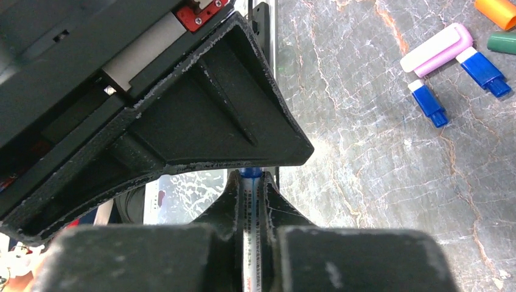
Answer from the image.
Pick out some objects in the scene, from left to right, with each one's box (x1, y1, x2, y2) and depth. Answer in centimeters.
- pink highlighter cap: [400, 23, 473, 77]; 19.3 cm
- blue marker cap: [408, 80, 448, 128]; 20.1 cm
- blue marker cap: [456, 47, 511, 98]; 17.8 cm

